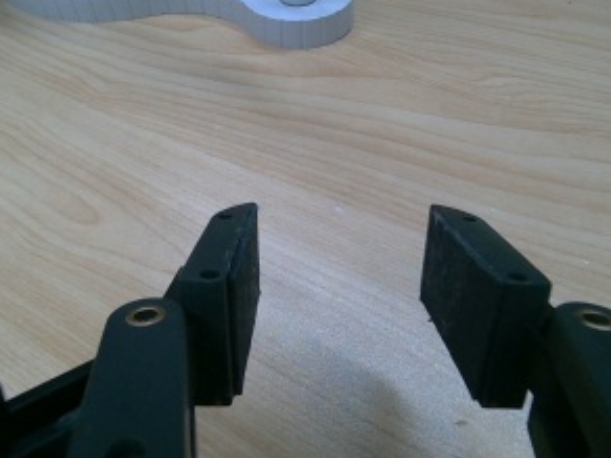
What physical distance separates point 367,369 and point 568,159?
0.12 metres

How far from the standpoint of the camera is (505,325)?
75mm

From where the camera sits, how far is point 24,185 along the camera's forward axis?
0.563ft

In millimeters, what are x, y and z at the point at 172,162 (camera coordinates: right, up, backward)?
(-52, 26, -178)

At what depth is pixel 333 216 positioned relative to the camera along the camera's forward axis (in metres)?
0.16

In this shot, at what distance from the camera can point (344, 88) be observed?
20.7 cm

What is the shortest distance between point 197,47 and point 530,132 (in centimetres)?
16.4

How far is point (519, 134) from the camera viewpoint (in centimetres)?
18.7

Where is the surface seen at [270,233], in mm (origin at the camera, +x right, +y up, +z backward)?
(-12, -1, -156)

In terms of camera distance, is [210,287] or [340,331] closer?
[210,287]

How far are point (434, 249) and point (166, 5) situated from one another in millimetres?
225

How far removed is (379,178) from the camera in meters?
0.17

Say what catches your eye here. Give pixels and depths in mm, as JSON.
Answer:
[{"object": "white stand", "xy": [281, 7], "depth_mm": 227}]

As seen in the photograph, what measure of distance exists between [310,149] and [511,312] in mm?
121

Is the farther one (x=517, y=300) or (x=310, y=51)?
(x=310, y=51)

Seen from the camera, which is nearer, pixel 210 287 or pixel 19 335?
pixel 210 287

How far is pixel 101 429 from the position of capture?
5.0 cm

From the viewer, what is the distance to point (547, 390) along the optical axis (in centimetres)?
6.9
